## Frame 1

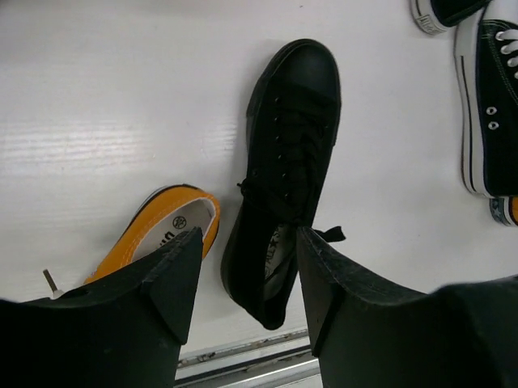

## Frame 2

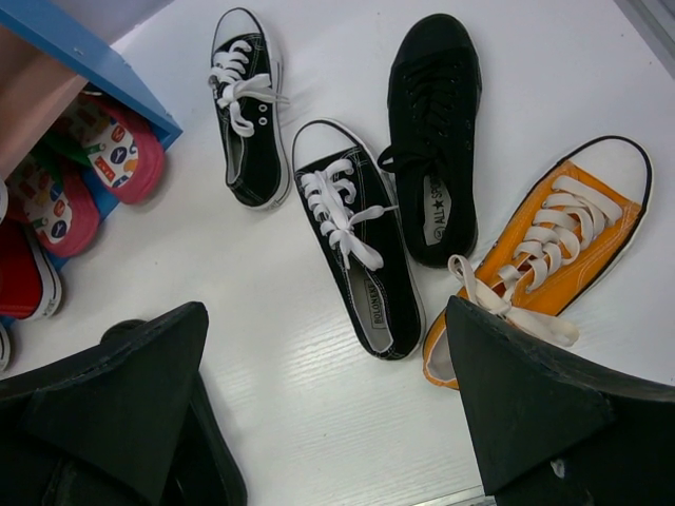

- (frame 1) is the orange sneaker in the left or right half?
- Left.
